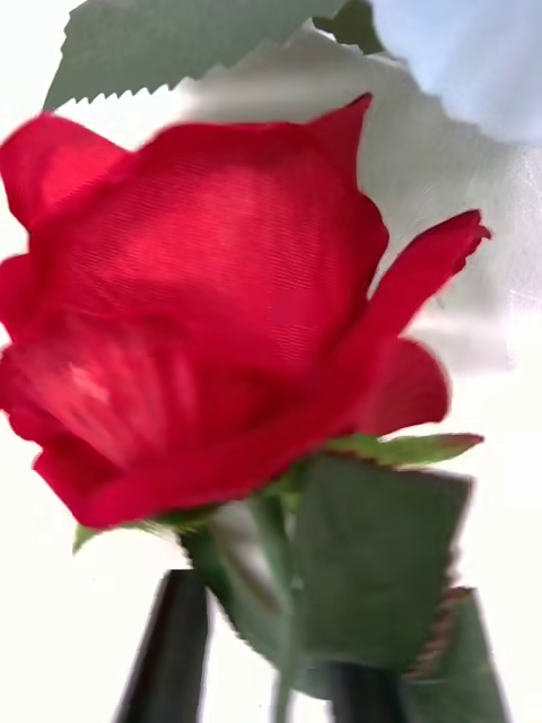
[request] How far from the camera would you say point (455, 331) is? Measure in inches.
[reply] 4.6 inches
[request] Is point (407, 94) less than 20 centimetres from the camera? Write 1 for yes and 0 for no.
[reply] 1
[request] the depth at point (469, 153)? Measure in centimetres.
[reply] 11.6 centimetres
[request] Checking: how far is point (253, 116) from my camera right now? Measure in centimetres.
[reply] 11.7 centimetres
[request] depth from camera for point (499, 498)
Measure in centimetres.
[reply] 11.9 centimetres
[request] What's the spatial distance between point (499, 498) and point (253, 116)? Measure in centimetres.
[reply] 12.2 centimetres
